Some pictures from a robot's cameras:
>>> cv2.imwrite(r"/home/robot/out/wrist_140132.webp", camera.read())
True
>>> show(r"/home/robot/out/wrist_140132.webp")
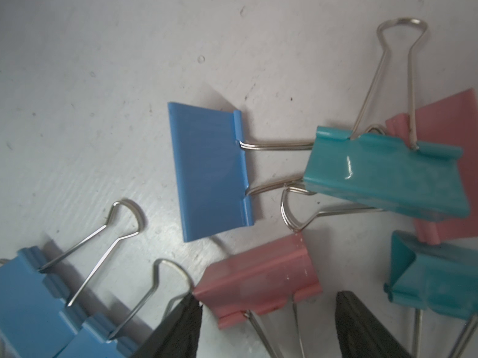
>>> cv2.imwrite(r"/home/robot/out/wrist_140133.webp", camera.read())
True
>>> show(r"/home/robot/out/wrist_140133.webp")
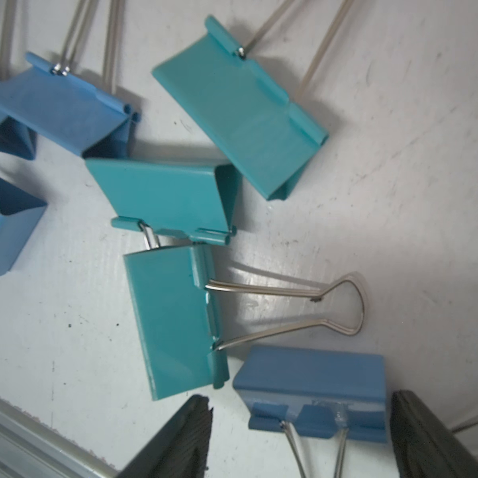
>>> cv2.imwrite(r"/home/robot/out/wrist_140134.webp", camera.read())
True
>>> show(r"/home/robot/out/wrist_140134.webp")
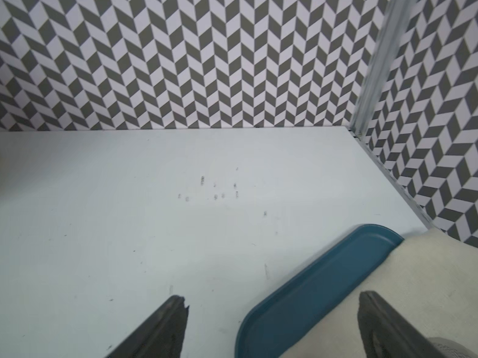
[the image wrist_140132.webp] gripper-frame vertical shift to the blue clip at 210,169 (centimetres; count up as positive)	5.3
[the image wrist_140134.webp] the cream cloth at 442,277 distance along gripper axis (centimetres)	7.1
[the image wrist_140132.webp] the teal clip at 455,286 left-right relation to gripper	right
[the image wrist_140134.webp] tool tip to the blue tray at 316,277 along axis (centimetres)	8.2
